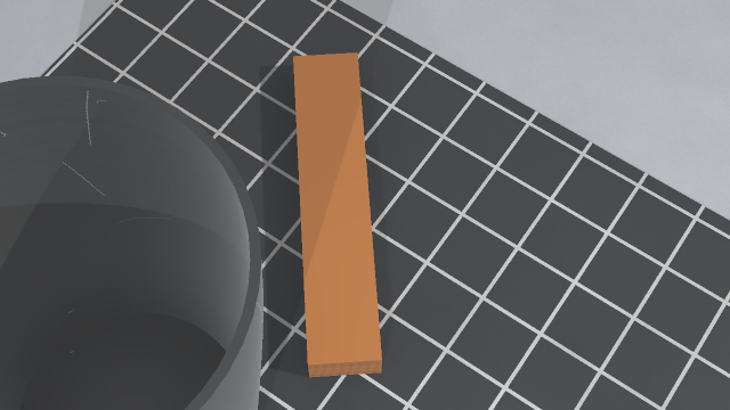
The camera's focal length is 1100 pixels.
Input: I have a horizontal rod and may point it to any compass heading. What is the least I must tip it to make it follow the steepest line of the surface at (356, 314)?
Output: 0 degrees.
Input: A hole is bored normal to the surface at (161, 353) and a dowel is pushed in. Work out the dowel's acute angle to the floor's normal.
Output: 0 degrees.
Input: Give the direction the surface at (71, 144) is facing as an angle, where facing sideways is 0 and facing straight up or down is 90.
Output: 4 degrees.
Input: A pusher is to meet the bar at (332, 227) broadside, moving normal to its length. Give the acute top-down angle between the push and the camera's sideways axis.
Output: 4 degrees.
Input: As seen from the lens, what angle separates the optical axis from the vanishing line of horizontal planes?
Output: 63 degrees.
